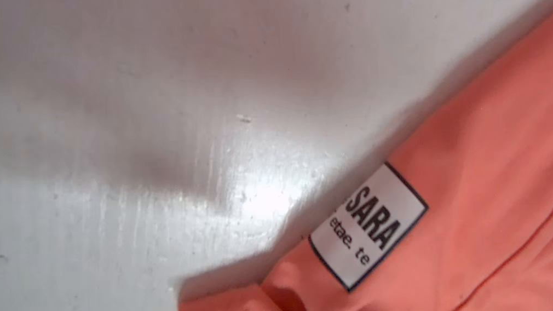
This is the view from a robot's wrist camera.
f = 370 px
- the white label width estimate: 0.8 in.
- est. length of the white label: 1.4 in.
